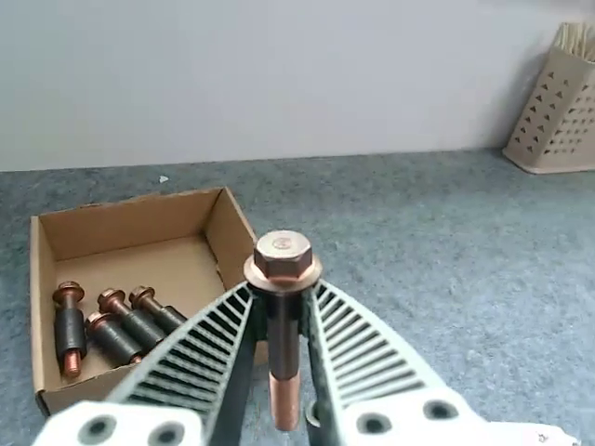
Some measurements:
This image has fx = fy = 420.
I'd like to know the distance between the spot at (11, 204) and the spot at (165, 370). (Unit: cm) The spot at (11, 204) and the spot at (165, 370) sit about 39cm from each other.
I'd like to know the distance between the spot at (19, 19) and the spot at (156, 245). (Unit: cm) The spot at (19, 19) and the spot at (156, 245) sit about 22cm from each other.
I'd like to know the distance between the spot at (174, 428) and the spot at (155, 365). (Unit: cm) The spot at (174, 428) and the spot at (155, 365) sit about 2cm from each other.
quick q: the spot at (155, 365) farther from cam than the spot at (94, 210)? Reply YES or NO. NO.
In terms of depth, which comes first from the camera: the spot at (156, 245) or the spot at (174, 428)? The nearer to the camera, of the spot at (156, 245) and the spot at (174, 428), is the spot at (174, 428).
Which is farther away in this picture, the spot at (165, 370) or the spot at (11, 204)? Depth comparison of the spot at (165, 370) and the spot at (11, 204): the farther is the spot at (11, 204).
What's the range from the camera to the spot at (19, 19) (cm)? From where the picture was taken, the spot at (19, 19) is about 35cm away.
